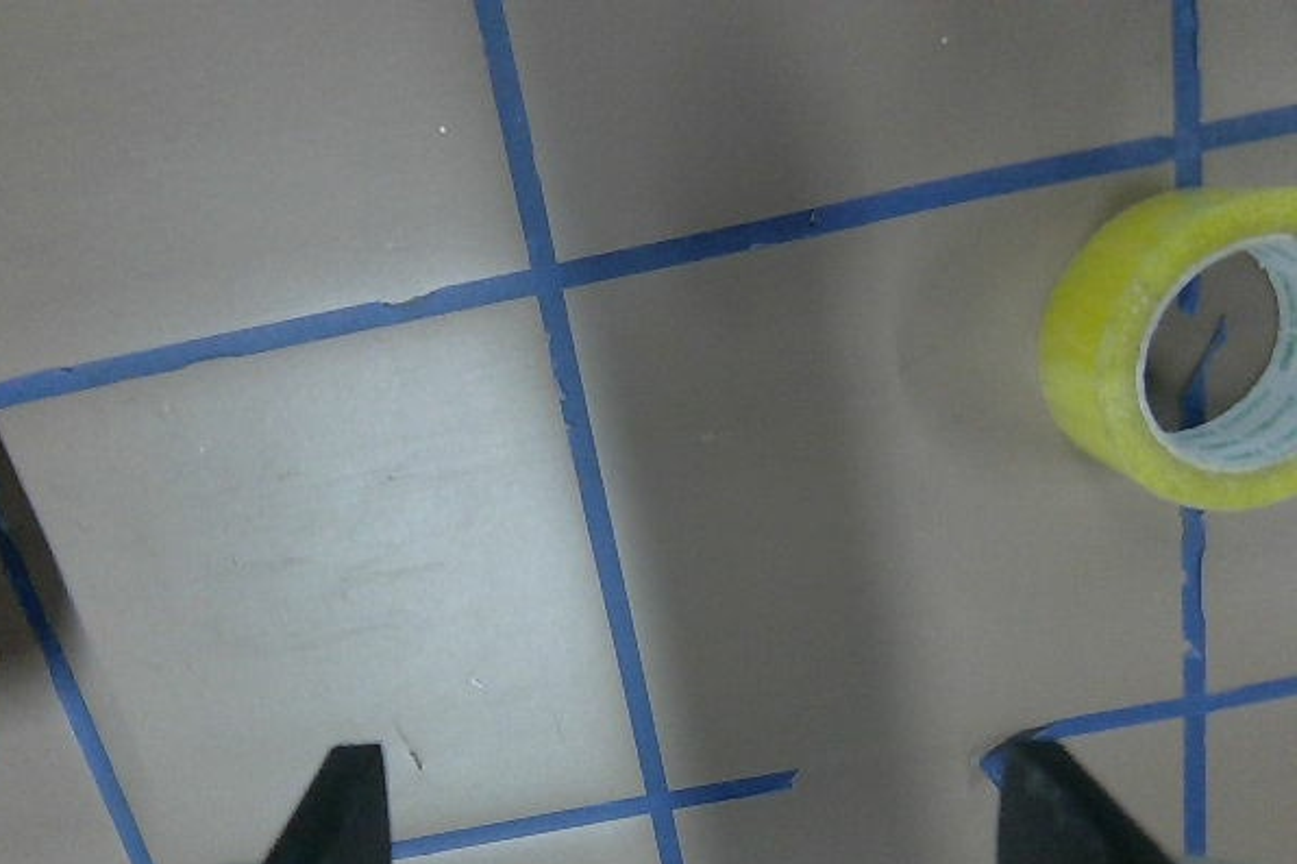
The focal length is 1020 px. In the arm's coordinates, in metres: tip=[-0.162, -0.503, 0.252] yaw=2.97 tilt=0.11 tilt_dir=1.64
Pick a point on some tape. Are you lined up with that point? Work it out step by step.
Tape: pixel (1232, 462)
Spot straight below the gripper: (645, 423)
Offset right in the picture ≈ 0.206 m
Offset up in the picture ≈ -0.008 m
Picture right, in the arm's axes = (cos(yaw), sin(yaw)) = (cos(2.97), sin(2.97)) = (-0.985, 0.171)
Picture up, in the arm's axes = (-sin(yaw), cos(yaw)) = (-0.171, -0.985)
Move = offset right · picture right + offset up · picture up = 0.206 · (-0.985, 0.171) + (-0.008) · (-0.171, -0.985) = (-0.202, 0.043) m
Target = tip + move = (-0.162, -0.503) + (-0.202, 0.043) = (-0.364, -0.460) m
Length of the move = √((-0.202)² + 0.043²) = 0.207 m
Lined up (within 0.02 m)? 0.207 ≥ 0.02, so no
